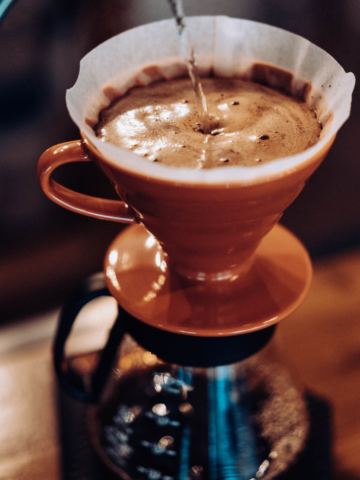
### Determine the length of the white paper coffee filter located at (220, 58).
Options: 4 centimetres | 12 centimetres | 8 centimetres | 5 centimetres
12 centimetres

